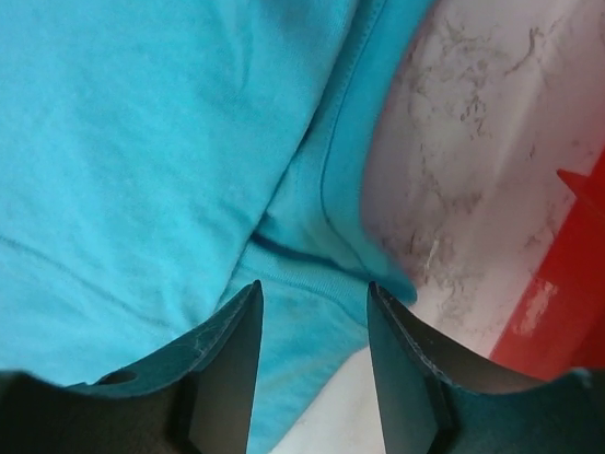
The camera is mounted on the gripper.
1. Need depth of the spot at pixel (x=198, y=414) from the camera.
7.2 cm
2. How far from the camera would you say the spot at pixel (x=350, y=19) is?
12.2 cm
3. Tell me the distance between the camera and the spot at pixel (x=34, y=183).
17.9 cm
